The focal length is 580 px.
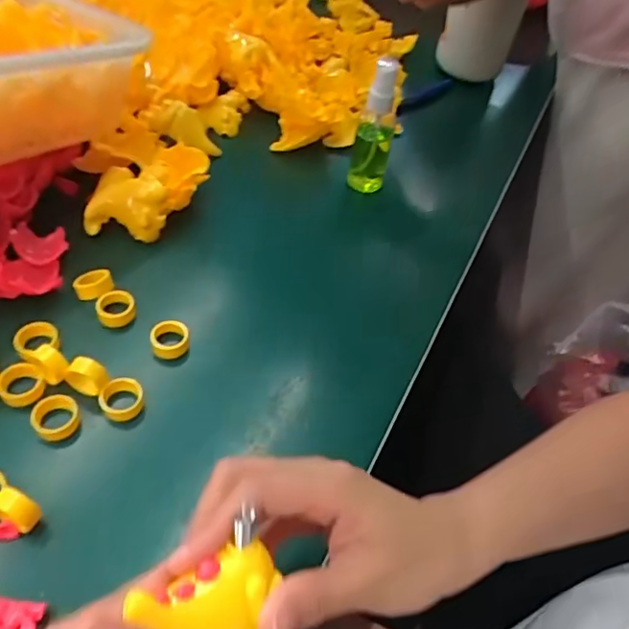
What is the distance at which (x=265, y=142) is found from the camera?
0.58m

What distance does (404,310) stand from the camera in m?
0.88

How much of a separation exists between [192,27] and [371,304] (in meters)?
0.43

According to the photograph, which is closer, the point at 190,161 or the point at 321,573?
the point at 321,573

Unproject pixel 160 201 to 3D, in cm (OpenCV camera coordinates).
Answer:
(-12.2, -8.9, 46.0)

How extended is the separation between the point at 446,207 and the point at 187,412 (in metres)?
0.46

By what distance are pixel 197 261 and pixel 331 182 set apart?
18.0 centimetres

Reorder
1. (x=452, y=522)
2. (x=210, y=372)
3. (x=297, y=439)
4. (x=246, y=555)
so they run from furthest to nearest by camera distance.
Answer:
1. (x=297, y=439)
2. (x=210, y=372)
3. (x=452, y=522)
4. (x=246, y=555)

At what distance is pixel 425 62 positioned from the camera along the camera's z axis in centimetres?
75.3

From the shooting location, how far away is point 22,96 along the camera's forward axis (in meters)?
0.39

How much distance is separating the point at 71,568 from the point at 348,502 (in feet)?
2.10

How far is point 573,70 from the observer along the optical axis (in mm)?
694

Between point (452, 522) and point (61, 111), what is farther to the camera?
point (61, 111)

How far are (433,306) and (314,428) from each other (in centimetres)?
26.5

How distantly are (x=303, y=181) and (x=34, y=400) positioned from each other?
0.35 meters

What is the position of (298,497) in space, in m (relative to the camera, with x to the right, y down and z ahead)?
(-0.006, 0.074, 0.236)

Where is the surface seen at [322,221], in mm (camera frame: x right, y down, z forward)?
(10, -110, 685)

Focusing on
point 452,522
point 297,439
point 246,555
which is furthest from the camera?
point 297,439

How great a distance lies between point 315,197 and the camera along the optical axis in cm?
64.3

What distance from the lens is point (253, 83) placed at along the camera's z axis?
1.998 feet

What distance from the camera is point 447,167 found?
2.537ft

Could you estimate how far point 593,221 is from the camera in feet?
2.46

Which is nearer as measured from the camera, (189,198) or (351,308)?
(189,198)
